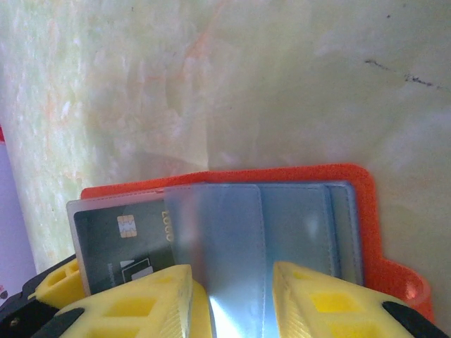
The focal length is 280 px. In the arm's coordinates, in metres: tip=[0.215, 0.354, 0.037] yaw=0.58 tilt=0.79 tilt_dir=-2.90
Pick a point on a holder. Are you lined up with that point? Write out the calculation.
Holder: pixel (282, 172)
Where the gripper would land if it went straight down: (263, 257)
Offset right in the image: about 0.003 m
Offset up in the image: about 0.032 m
Image right, in the arm's axes = (cos(yaw), sin(yaw)) = (cos(0.58), sin(0.58)) = (0.836, 0.548)
Image up, in the arm's axes = (-sin(yaw), cos(yaw)) = (-0.548, 0.836)
Move = offset right * image right + offset up * image up = 0.003 * (0.836, 0.548) + 0.032 * (-0.548, 0.836) = (-0.015, 0.028) m
Target = tip + move = (0.215, 0.354) + (-0.015, 0.028) = (0.200, 0.382) m
Distance to move = sqrt((-0.015)^2 + 0.028^2) = 0.032 m
Lined up (within 0.02 m)? 0.032 >= 0.02, so no
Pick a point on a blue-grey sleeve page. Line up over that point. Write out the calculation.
Blue-grey sleeve page: pixel (232, 232)
Where the gripper would land if it went straight down: (263, 257)
Offset right in the image: about -0.014 m
Offset up in the image: about 0.007 m
Image right, in the arm's axes = (cos(yaw), sin(yaw)) = (cos(0.58), sin(0.58)) = (0.836, 0.548)
Image up, in the arm's axes = (-sin(yaw), cos(yaw)) = (-0.548, 0.836)
Move = offset right * image right + offset up * image up = -0.014 * (0.836, 0.548) + 0.007 * (-0.548, 0.836) = (-0.016, -0.002) m
Target = tip + move = (0.215, 0.354) + (-0.016, -0.002) = (0.199, 0.352) m
Distance to move = sqrt((-0.016)^2 + (-0.002)^2) = 0.016 m
Lined up before the move (within 0.02 m)? 0.016 < 0.02, so yes
